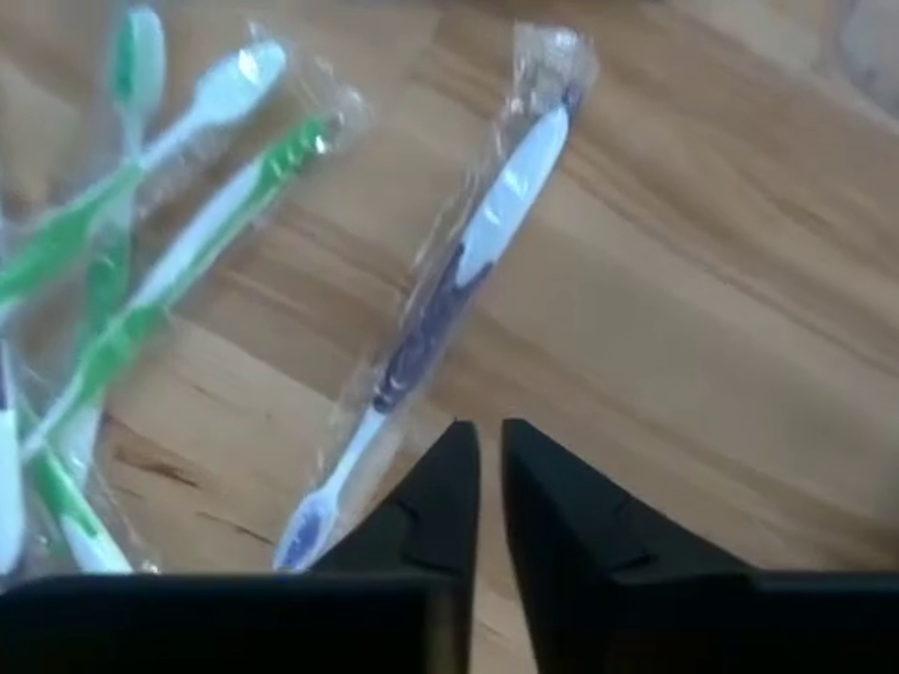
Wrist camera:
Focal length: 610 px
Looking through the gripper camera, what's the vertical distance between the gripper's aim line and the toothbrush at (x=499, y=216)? up by 2.4 cm
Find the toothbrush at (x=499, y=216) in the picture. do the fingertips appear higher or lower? lower
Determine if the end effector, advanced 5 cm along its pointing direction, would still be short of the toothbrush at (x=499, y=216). yes
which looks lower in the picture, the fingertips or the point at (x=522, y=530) the point at (x=522, y=530)
